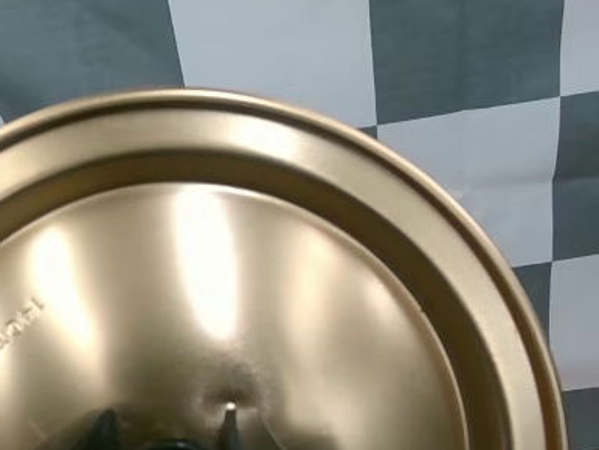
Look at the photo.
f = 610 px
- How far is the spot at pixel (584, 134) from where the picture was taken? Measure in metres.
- about 0.561 m
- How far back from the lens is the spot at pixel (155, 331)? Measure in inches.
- about 5.8 in
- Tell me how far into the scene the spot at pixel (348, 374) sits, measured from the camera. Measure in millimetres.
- about 154 mm
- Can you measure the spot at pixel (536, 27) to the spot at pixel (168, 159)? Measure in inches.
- about 18.2 in
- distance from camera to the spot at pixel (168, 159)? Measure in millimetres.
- about 152 mm
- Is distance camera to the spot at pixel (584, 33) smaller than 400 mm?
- no
